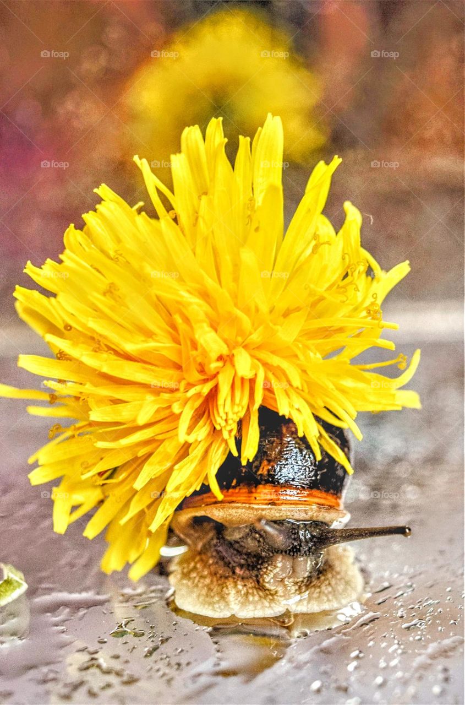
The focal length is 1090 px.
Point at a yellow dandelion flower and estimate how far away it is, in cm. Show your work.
Pixel: (225, 85)
Opposite edges: (127, 92), (318, 81)
Apparent span = sqrt((318 - 127)^2 + (92 - 81)^2) = 191 px
Real span ≈ 3.7 cm
Distance from the camera = focal length * real span / apparent span = 1090 * 3.7 / 191 = 21.1 cm
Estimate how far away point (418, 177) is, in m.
0.222
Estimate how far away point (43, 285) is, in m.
0.186
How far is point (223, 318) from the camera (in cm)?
18.2
